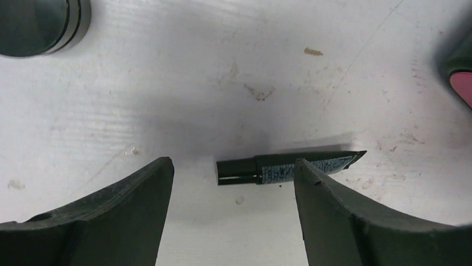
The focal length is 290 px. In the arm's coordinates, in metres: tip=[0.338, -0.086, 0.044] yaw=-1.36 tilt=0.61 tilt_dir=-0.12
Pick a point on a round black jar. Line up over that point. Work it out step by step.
Round black jar: pixel (20, 8)
Where the gripper would land: (222, 140)
Gap right in the image ≈ -0.085 m
Gap up in the image ≈ 0.072 m
Image right, in the arm's axes = (cos(yaw), sin(yaw)) = (cos(-1.36), sin(-1.36)) = (0.209, -0.978)
Image up, in the arm's axes = (-sin(yaw), cos(yaw)) = (0.978, 0.209)
Move = gap right · image right + gap up · image up = -0.085 · (0.209, -0.978) + 0.072 · (0.978, 0.209) = (0.053, 0.098) m
New position = tip + move = (0.338, -0.086) + (0.053, 0.098) = (0.391, 0.012) m
Length of the move = √(0.053² + 0.098²) = 0.111 m
Already lined up (within 0.02 m)? 0.111 ≥ 0.02, so no
